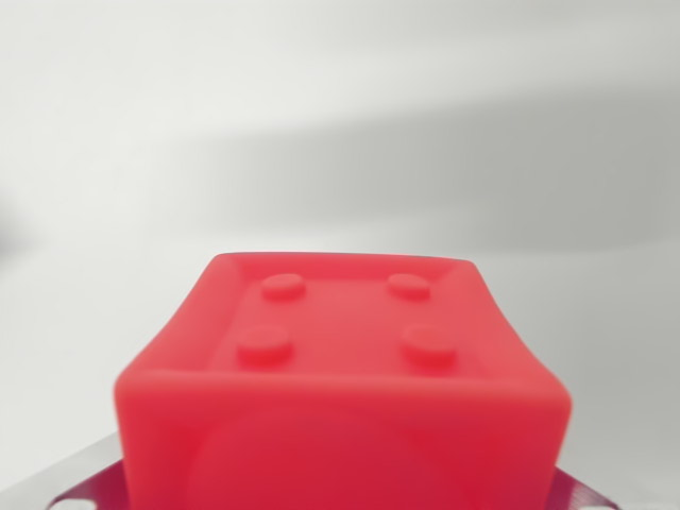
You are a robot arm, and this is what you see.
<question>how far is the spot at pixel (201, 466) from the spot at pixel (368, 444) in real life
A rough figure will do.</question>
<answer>About 2cm.</answer>
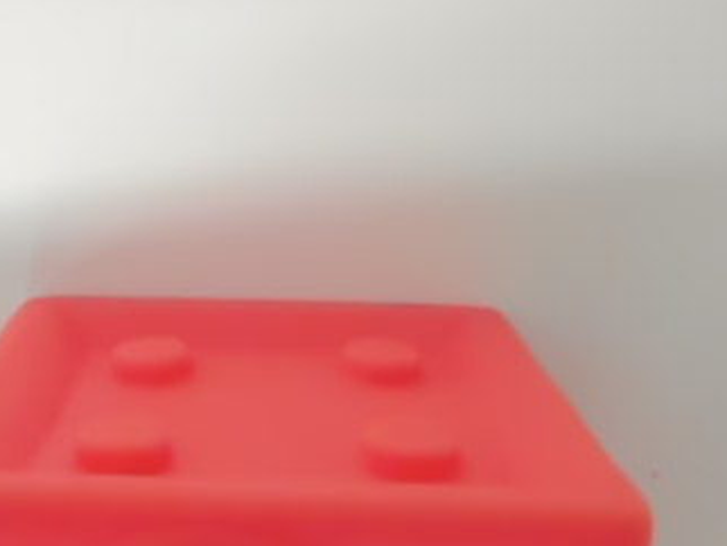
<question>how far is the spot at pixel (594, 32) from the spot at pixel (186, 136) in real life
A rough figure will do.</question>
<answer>About 4cm.</answer>
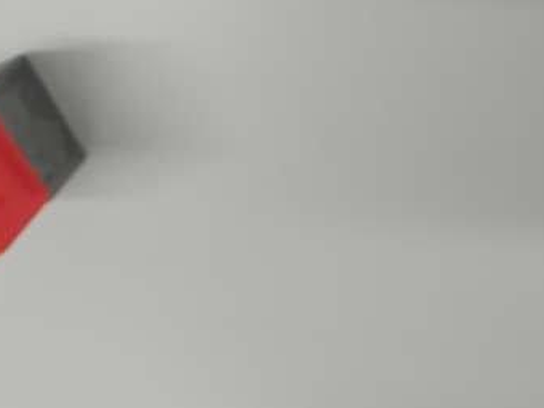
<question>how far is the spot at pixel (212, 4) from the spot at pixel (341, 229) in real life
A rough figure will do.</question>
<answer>About 12cm.</answer>
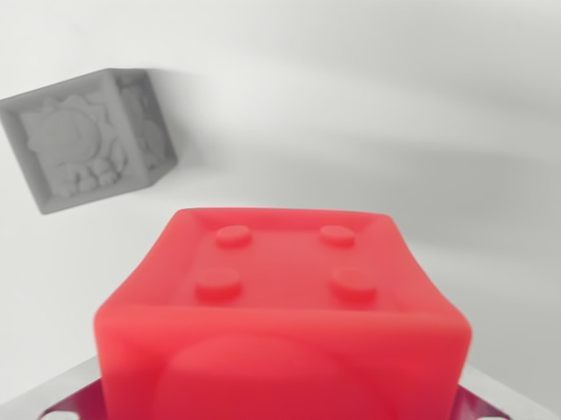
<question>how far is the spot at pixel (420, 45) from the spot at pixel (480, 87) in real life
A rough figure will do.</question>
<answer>About 4cm.</answer>
